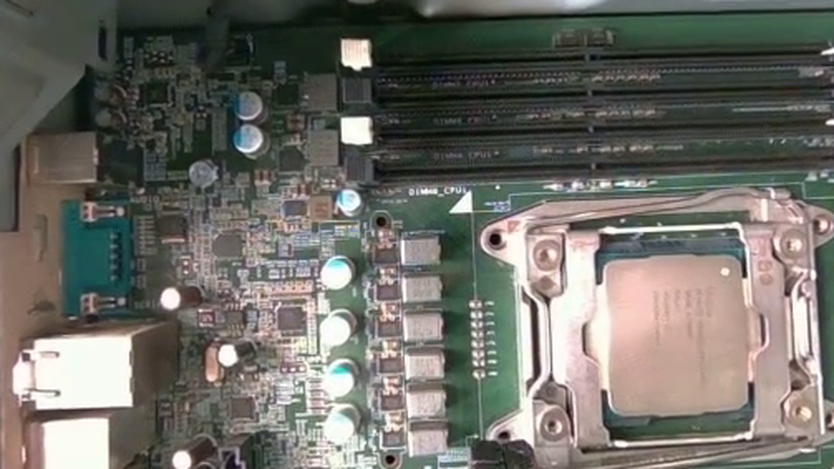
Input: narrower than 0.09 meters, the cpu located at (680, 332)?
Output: yes
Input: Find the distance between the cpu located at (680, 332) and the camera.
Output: 7.0 inches
